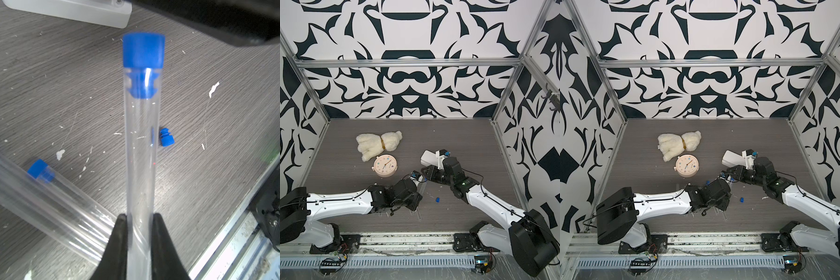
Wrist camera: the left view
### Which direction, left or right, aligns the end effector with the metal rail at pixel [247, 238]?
Easy: right.

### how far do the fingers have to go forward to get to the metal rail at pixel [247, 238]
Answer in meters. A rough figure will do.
Around 0.08 m forward.

